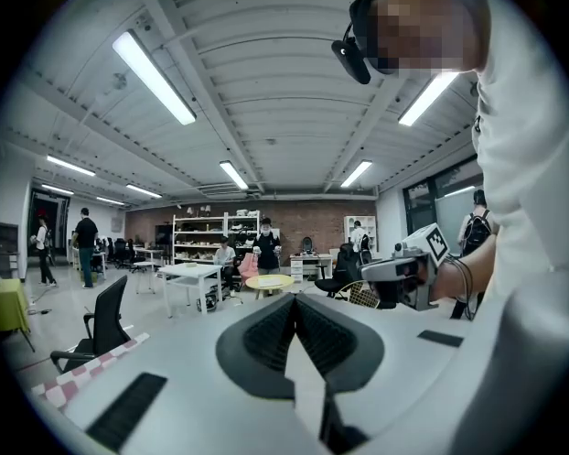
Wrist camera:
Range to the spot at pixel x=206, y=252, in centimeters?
~383.0 centimeters.
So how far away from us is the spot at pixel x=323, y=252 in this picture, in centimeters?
~422.5 centimeters.
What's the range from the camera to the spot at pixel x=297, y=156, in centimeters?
~259.7 centimeters.
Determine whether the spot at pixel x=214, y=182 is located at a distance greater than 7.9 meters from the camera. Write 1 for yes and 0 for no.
0
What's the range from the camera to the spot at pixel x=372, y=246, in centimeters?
~390.4 centimeters.
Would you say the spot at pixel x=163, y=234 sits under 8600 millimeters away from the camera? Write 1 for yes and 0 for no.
1
